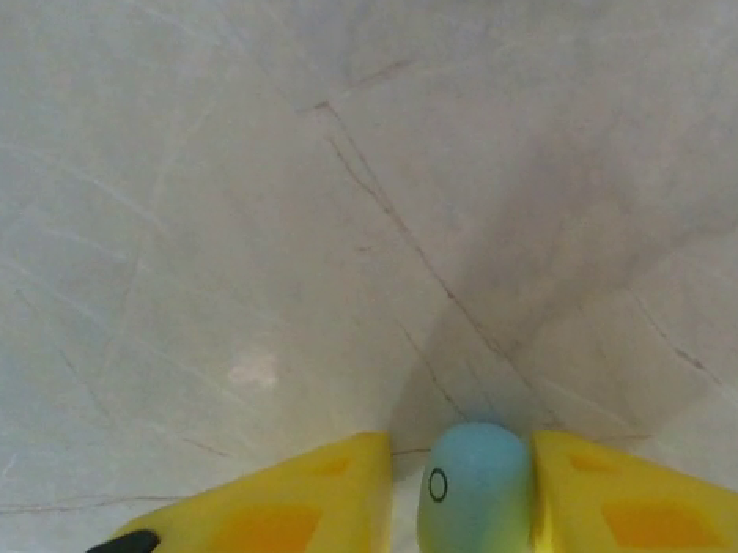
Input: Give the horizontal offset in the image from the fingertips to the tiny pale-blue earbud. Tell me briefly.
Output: About 0.2 centimeters right, I think.
